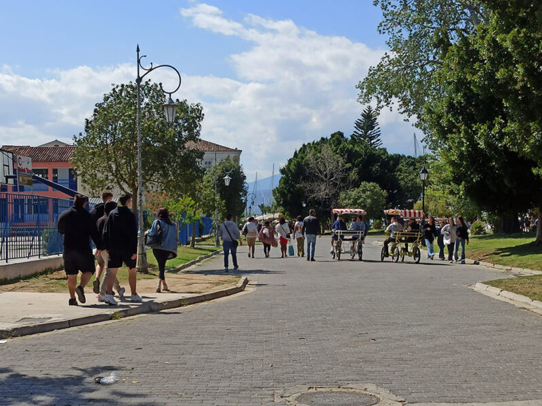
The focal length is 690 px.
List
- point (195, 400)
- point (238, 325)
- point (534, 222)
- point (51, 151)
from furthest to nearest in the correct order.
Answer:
point (51, 151)
point (534, 222)
point (238, 325)
point (195, 400)

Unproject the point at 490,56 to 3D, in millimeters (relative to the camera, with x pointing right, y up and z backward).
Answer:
(6728, 4503, -21157)

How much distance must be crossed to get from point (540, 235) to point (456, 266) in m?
6.50

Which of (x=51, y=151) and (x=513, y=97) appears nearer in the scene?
(x=513, y=97)

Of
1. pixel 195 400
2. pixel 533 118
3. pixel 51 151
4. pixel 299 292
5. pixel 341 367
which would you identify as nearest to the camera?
pixel 195 400

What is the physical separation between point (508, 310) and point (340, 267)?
35.7 ft

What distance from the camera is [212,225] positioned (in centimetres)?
6715

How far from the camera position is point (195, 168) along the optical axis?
24.7m

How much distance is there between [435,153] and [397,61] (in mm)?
5251

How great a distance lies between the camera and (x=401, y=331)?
9458mm

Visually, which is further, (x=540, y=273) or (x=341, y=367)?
(x=540, y=273)

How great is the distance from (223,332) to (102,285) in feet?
12.3

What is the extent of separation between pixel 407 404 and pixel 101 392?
104 inches

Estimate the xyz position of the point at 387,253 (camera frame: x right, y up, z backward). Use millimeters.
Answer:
(4596, -1986, -27079)

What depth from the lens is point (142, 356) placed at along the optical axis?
7705 mm

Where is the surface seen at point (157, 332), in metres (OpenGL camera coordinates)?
(-1.58, -1.80, -9.54)

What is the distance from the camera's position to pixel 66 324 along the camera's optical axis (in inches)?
401

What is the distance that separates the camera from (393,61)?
35.4 metres

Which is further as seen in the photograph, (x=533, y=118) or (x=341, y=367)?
(x=533, y=118)

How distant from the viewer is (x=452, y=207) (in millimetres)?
47995

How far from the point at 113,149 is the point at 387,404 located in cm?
1901

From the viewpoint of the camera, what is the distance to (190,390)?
609 cm

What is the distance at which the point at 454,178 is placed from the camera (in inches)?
1138
